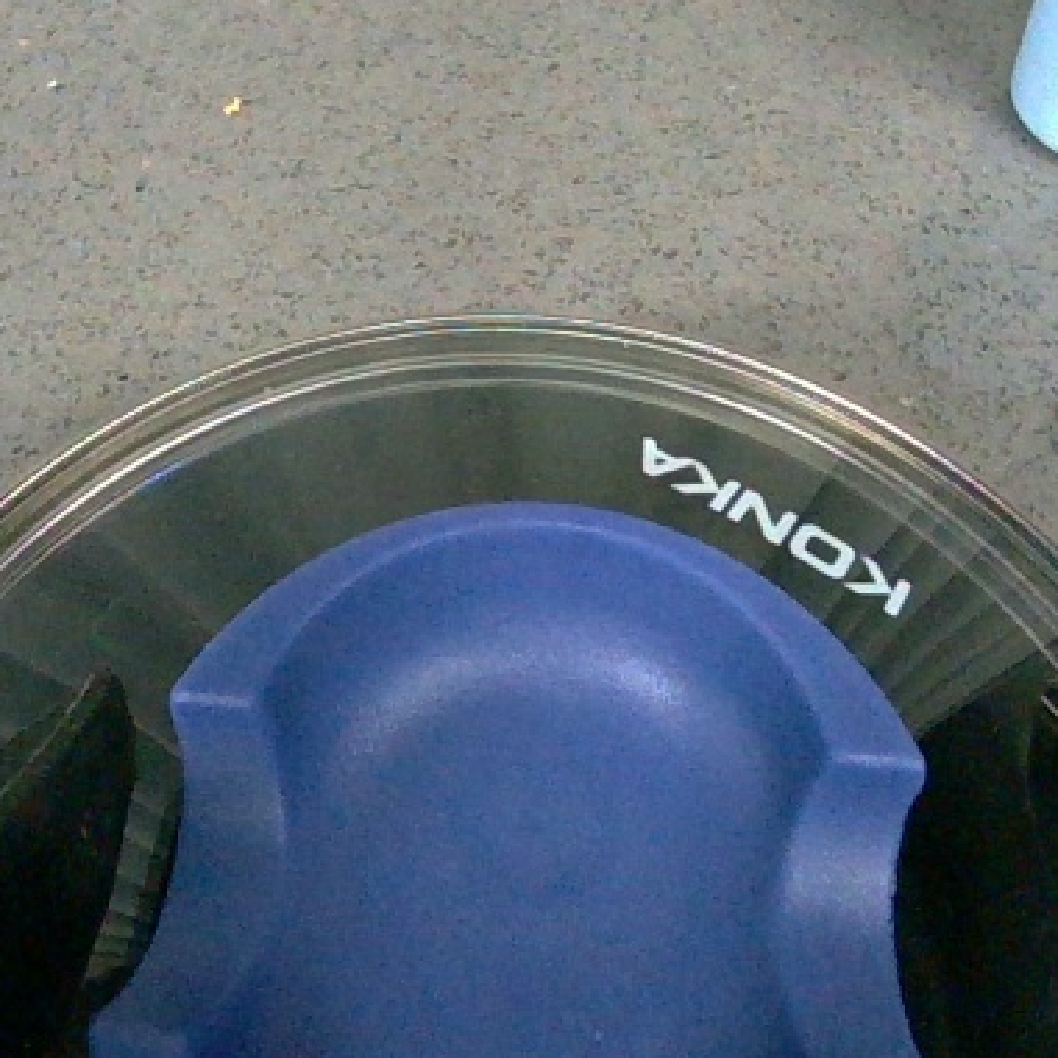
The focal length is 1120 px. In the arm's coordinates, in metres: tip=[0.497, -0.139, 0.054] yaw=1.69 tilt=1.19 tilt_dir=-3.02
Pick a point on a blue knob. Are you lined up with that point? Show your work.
Blue knob: pixel (524, 917)
Where the gripper would land if it went straight down: (562, 721)
Offset right in the image ≈ -0.004 m
Offset up in the image ≈ -0.021 m
Image right, in the arm's axes = (cos(yaw), sin(yaw)) = (cos(1.69), sin(1.69)) = (-0.119, 0.993)
Image up, in the arm's axes = (-sin(yaw), cos(yaw)) = (-0.993, -0.119)
Move = offset right × image right + offset up × image up = -0.004 × (-0.119, 0.993) + (-0.021) × (-0.993, -0.119) = (0.021, -0.001) m
Goal = tip + move = (0.497, -0.139) + (0.021, -0.001) = (0.518, -0.140) m
Distance to move = √(0.021² + (-0.001)²) = 0.021 m
Lined up (within 0.02 m)? 0.021 ≥ 0.02, so no
